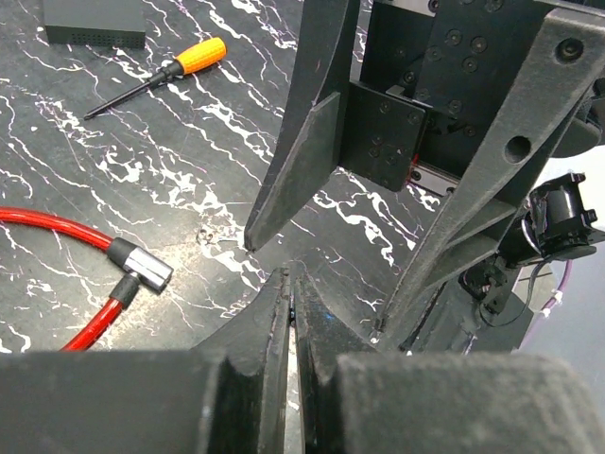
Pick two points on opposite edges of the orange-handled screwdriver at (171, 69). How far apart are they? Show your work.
Actual size ≈ 17.6 cm
Endpoints: (87, 112), (224, 44)
Size in the image = √((224 - 87)² + (112 - 44)²) = 153 px
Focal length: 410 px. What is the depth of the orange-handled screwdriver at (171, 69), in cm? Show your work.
Distance = focal length × actual size / size in the image = 410 × 17.6 / 153 = 47.2 cm
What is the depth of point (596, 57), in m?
0.119
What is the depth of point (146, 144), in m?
0.438
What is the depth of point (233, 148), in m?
0.475
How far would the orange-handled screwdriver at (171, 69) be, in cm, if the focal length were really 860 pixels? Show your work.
Distance = focal length × actual size / size in the image = 860 × 17.6 / 153 = 98.9 cm
